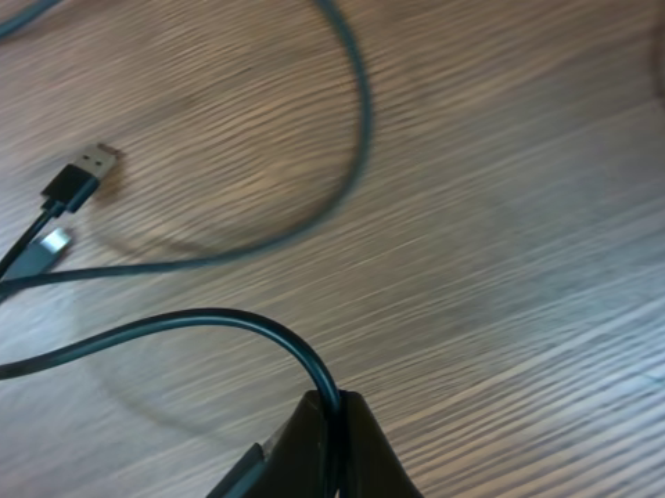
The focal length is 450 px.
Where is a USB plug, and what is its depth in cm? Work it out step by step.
Pixel: (72, 186)
Opposite edges: (51, 211), (104, 149)
Apparent size = sqrt((104 - 51)**2 + (211 - 149)**2) = 82 px
Actual size ~ 3.4 cm
Depth = focal length * actual size / apparent size = 450 * 3.4 / 82 = 18.7 cm
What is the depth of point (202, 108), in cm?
19.3
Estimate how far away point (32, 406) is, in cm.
20.0
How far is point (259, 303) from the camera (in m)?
0.202
